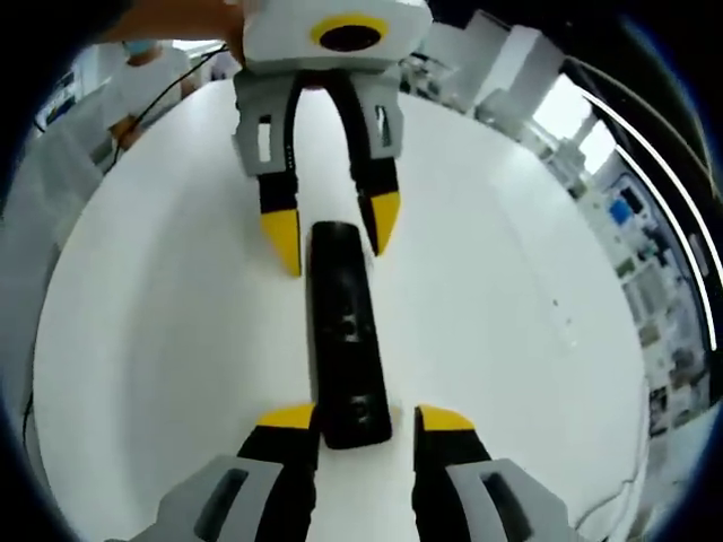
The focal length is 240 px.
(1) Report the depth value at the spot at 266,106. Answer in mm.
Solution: Estimated at 88 mm.
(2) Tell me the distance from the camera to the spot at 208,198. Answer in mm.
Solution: The depth is 171 mm.
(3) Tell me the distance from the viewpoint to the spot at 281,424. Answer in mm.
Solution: Approximately 79 mm.
